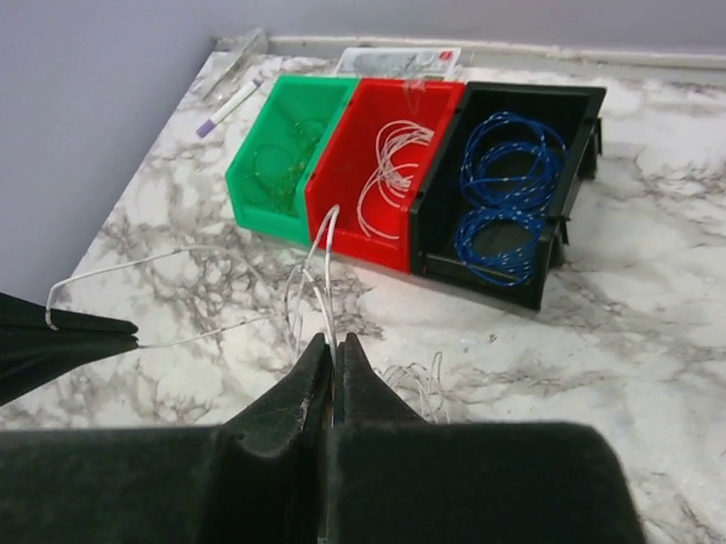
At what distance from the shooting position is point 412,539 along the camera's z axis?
0.029m

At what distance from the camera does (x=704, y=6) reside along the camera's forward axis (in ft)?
1.342

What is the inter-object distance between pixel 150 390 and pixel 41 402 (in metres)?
0.215

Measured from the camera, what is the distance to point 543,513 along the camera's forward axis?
0.098 ft

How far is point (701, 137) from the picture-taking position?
407 millimetres

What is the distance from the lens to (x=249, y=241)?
59.7 centimetres

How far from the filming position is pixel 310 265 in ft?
1.763

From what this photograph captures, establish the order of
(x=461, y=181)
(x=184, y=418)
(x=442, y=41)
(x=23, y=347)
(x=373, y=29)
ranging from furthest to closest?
(x=373, y=29)
(x=442, y=41)
(x=184, y=418)
(x=461, y=181)
(x=23, y=347)

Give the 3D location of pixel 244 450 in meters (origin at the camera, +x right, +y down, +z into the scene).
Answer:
(-0.010, 0.015, 0.041)

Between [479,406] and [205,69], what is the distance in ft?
2.361

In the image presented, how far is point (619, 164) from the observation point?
429mm

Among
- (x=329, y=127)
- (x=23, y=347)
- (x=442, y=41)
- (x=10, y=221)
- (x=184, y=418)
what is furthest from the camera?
(x=10, y=221)

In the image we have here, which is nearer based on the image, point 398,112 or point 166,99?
point 398,112

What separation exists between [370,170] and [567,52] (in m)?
0.245

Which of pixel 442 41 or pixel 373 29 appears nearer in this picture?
pixel 442 41

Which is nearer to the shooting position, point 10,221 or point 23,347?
point 23,347

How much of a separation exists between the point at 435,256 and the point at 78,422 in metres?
0.517

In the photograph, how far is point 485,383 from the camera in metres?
0.403

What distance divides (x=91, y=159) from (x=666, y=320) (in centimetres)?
82.0

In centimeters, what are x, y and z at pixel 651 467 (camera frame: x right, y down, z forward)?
(20.4, 13.8, 33.0)

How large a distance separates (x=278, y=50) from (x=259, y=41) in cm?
3.5

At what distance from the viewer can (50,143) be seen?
718 millimetres

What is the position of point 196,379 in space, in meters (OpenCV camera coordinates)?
(-0.192, 0.125, 0.545)
